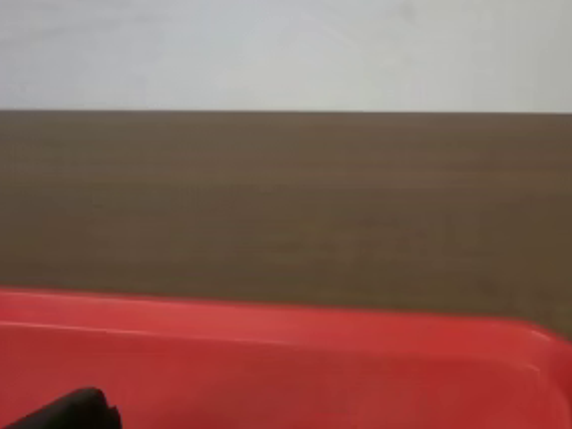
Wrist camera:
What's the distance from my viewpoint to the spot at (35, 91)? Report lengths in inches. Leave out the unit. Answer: 28.5
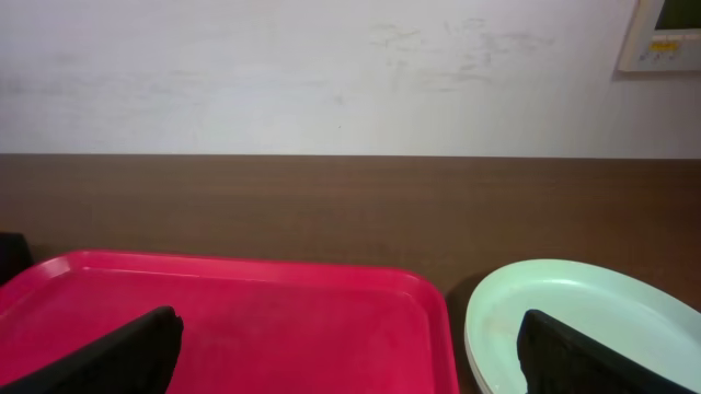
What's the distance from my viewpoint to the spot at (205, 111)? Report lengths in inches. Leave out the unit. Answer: 24.3
